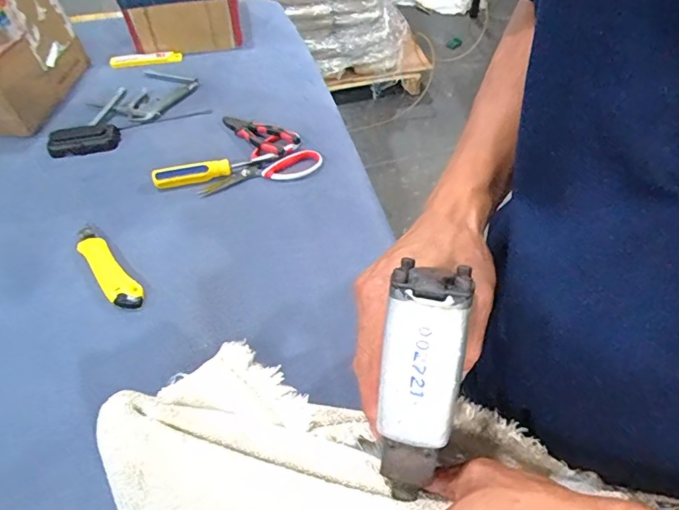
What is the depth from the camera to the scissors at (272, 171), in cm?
73.6
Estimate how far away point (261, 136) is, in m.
0.777
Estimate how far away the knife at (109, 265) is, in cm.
62.2
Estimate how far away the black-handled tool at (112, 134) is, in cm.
80.6
